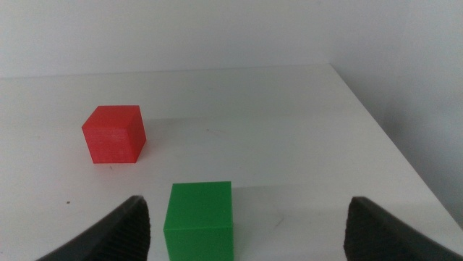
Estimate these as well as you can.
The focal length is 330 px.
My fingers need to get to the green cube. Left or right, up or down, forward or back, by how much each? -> left 29 millimeters / down 72 millimeters / forward 96 millimeters
